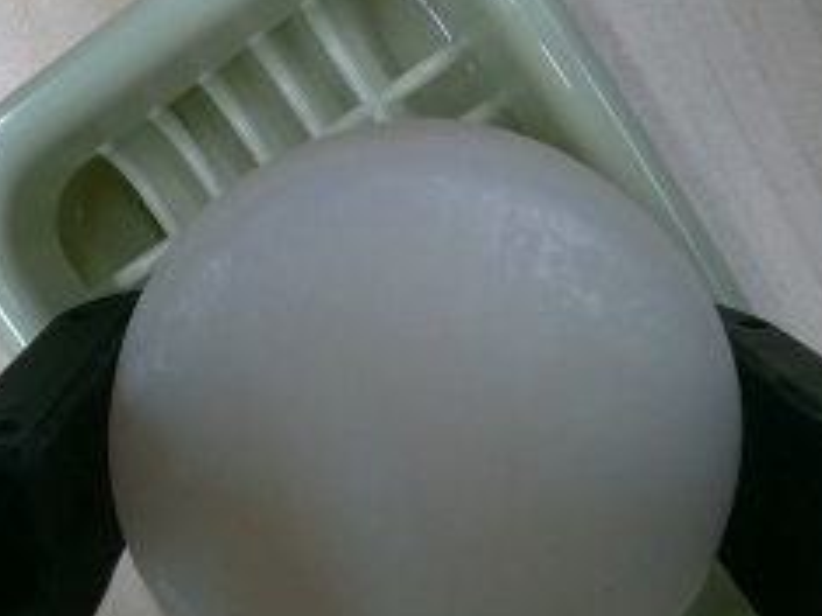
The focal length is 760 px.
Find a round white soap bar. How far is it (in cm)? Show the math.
Pixel: (428, 400)
Endpoints: (113, 413), (736, 413)
Apparent size = 736 - 113 = 623 px
True size: about 6.3 cm
Depth = focal length * true size / apparent size = 760 * 6.3 / 623 = 7.7 cm
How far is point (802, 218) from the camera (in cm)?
12.2
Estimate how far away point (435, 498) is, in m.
0.073
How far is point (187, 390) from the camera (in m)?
0.075
